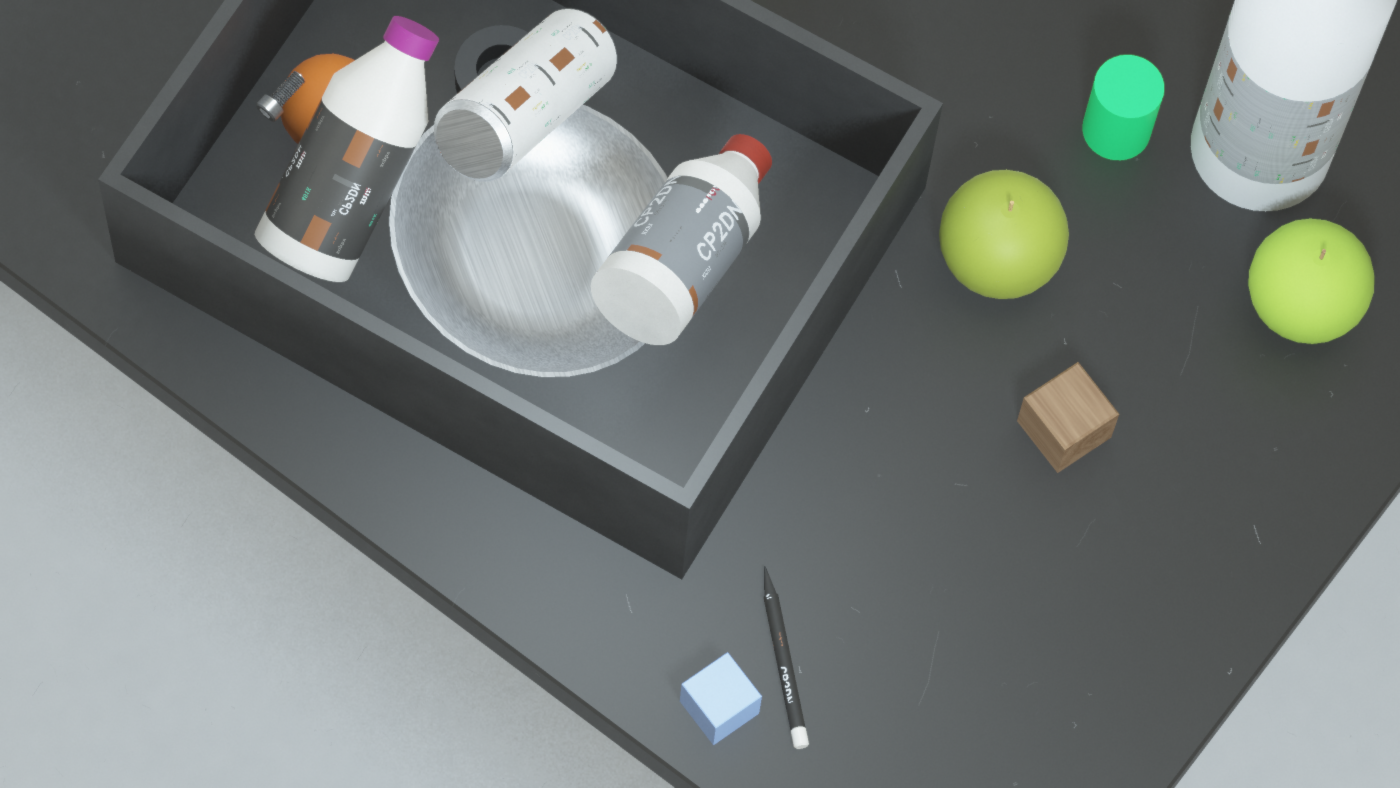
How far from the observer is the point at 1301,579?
2622 millimetres

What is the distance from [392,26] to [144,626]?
0.944 metres

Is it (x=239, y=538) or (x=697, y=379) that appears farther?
(x=239, y=538)

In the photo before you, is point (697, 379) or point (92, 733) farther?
point (92, 733)

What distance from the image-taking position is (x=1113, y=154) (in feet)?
8.908

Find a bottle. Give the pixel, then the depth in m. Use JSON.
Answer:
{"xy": [683, 243], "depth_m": 2.536}

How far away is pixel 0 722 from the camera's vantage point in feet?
10.950

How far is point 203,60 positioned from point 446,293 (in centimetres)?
19.9

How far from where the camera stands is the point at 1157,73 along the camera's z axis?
105.45 inches

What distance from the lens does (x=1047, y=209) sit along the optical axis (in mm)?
2634

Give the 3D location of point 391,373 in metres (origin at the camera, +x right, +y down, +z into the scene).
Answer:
(-0.181, -0.012, 2.571)

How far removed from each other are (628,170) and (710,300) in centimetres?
9.5

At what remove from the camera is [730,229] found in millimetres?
2559

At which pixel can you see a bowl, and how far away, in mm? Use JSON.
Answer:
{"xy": [524, 245], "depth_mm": 2634}

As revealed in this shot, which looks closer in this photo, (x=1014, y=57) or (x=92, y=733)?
(x=1014, y=57)

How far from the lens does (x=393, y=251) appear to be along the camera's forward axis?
2.575 metres

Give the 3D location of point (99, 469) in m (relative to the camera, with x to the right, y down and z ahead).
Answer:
(-0.469, 0.059, 3.418)

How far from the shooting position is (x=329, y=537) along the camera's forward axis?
3405 mm

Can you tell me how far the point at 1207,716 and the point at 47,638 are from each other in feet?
3.663
